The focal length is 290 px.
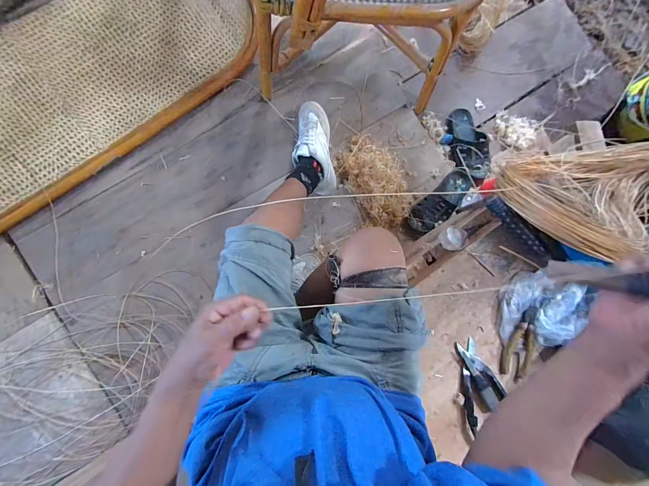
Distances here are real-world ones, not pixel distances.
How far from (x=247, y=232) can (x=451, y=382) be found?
507mm

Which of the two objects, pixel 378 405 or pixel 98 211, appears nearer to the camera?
pixel 378 405

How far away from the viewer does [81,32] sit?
2.594 feet

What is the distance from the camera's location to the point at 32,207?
0.789 meters

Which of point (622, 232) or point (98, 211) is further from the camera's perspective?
point (98, 211)

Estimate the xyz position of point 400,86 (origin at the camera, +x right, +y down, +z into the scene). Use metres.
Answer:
(0.248, -0.514, 0.956)

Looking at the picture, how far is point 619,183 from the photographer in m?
0.950

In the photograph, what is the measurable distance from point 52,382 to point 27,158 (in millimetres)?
605

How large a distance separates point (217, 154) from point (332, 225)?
408 mm

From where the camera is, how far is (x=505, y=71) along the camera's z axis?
3.383 feet

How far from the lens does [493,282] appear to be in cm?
61.2

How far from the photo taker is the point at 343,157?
89.4 centimetres

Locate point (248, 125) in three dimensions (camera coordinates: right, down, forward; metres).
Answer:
(-0.231, -0.356, 0.886)

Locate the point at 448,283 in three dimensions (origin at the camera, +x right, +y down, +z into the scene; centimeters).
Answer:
(26.0, 8.4, 61.0)

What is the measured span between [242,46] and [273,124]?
0.226 m

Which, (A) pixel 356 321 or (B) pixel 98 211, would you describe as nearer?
(A) pixel 356 321

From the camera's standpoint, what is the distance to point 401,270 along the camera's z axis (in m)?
0.508

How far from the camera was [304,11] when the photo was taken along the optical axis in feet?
1.712

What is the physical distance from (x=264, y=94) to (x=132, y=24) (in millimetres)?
393

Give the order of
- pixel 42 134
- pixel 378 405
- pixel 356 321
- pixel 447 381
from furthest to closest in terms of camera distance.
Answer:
1. pixel 42 134
2. pixel 447 381
3. pixel 356 321
4. pixel 378 405

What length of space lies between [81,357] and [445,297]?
0.950 metres

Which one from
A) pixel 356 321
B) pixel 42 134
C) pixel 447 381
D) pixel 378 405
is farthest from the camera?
pixel 42 134

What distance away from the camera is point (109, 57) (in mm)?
807
